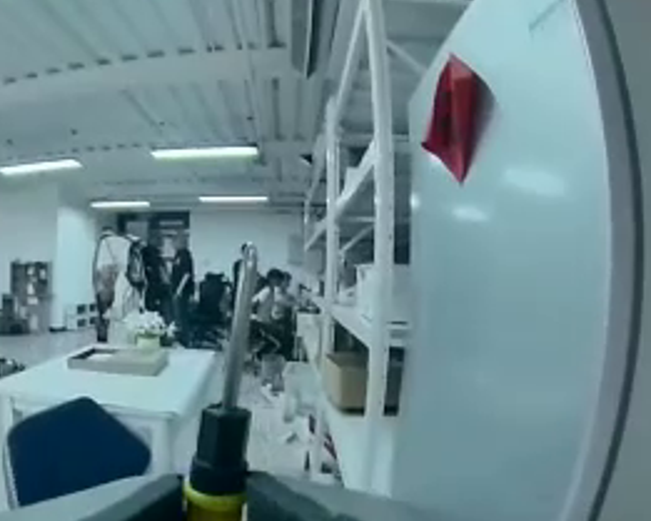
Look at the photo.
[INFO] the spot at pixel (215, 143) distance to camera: 4.34 metres
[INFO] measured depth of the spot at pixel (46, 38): 2.08 metres
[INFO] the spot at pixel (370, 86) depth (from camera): 1.39 metres
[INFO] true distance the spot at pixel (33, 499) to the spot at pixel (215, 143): 4.36 metres
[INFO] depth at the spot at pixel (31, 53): 2.19 metres
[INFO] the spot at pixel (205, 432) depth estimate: 0.10 metres
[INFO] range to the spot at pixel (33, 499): 0.49 metres
